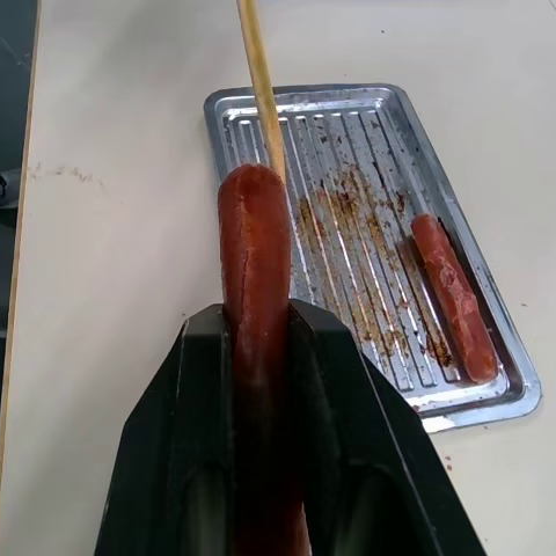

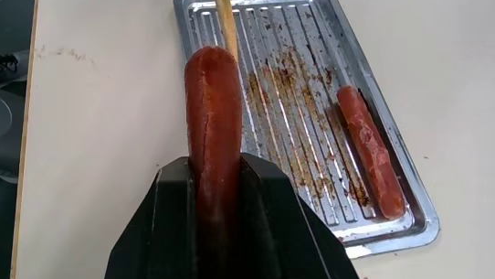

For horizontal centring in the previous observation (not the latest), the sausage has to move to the left.
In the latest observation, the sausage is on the right.
